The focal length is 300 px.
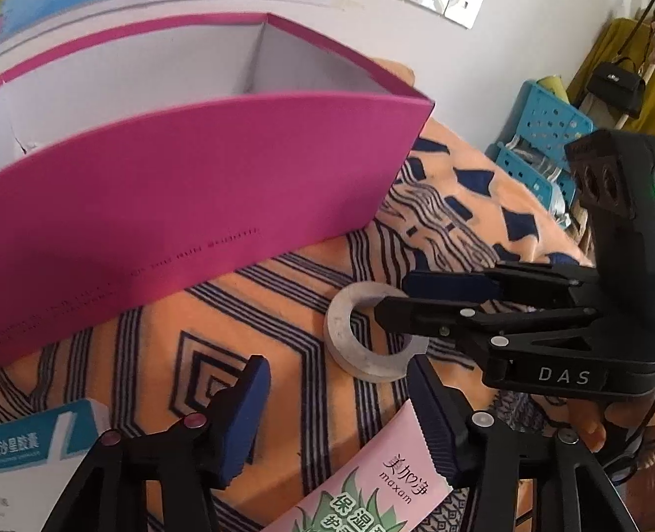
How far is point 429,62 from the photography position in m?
0.427

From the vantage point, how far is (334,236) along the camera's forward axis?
207 millimetres

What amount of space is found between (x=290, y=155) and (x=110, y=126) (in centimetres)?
7.6

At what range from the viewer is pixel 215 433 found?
69 mm

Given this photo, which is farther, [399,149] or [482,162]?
[482,162]

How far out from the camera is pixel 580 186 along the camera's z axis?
122 mm

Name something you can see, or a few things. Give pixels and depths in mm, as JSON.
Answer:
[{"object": "pink tube", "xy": [358, 513], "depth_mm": 87}]

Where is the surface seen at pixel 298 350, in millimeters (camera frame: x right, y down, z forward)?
(-15, 43, 151)

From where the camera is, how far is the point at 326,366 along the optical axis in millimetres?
149

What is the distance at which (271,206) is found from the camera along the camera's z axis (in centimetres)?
14.7

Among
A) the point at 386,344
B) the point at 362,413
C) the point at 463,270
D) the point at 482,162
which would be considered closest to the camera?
the point at 362,413

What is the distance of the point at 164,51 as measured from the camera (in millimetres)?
212

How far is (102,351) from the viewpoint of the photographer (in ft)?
0.400

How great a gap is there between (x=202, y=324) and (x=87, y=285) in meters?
0.064

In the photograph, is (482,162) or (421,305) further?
(482,162)

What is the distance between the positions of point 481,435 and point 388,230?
0.173m

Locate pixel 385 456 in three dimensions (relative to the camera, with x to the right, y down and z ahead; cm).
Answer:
(2.4, 8.2, 11.1)

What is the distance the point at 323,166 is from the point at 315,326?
0.084 metres
